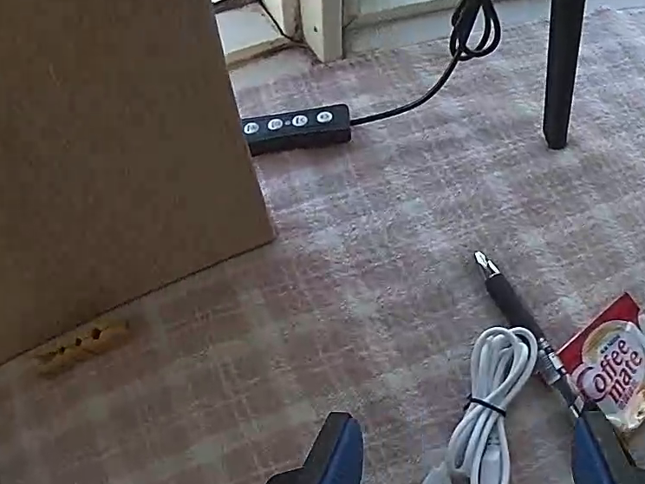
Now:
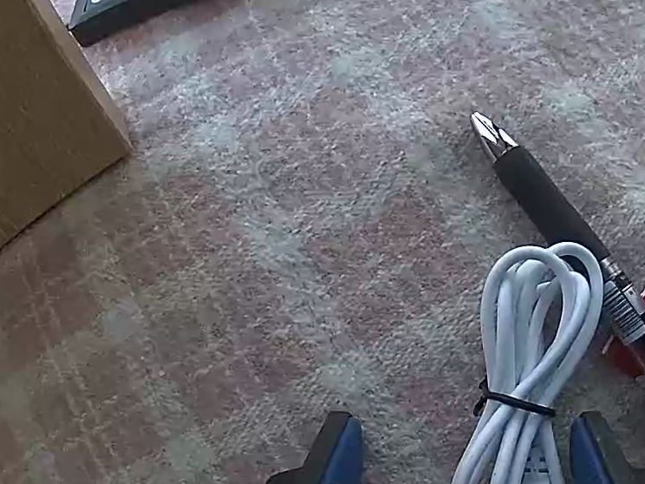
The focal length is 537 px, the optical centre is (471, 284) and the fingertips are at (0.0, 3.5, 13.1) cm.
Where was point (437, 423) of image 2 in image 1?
[443, 410]
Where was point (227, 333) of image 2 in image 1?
[331, 350]
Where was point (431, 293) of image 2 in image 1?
[445, 342]
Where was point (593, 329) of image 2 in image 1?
[530, 372]
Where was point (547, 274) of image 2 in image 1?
[507, 343]
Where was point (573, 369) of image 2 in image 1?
[518, 391]
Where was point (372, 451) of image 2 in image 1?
[406, 421]
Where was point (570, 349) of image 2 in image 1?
[517, 381]
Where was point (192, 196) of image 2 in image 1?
[314, 272]
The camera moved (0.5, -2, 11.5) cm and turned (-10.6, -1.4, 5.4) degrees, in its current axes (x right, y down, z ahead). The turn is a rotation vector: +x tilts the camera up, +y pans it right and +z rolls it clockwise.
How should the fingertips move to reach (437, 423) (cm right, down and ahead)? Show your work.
In image 1: (443, 410)
Lens distortion: small
Corrected for the turn = (443, 410) rotated by (10.6, 1.4, -5.4) degrees = (464, 310)
Shift in y = 310 - 423 = -113 px
Pixels from centre = 310 - 284 = 26 px
Depth = (focal length * move down - pixels from centre * move ahead) / shift = (537 * (-2) - 26 * 11.5) / (-113) = (-1074 - 299) / (-113) = -1373 / (-113) = 12.2 cm
Right of the camera = (x - centre x) * depth / focal length = (437 - 471) * 12.2 / 537 = -0.8 cm
Down from the camera = (y - centre y) * depth / focal length = (423 - 284) * 12.2 / 537 = 3.2 cm
From the fingertips = (right, down, depth) - fingertips = (-0.8, 3.2, 12.2) - (0.0, 3.5, 13.1) = (-0.8, -0.3, -0.9) cm
Would the fingertips close on that exact spot? yes
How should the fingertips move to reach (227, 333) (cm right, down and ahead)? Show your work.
In image 1: (331, 350)
Lens distortion: too large to triangulate
Estimated depth: about 12.3 cm
Right of the camera: about -6.0 cm
Down from the camera: about 1.2 cm
From the fingertips = (right, down, depth) - fingertips = (-6.0, 1.2, 12.3) - (0.0, 3.5, 13.1) = (-6.0, -2.3, -0.8) cm
Would the fingertips close on that exact spot? no
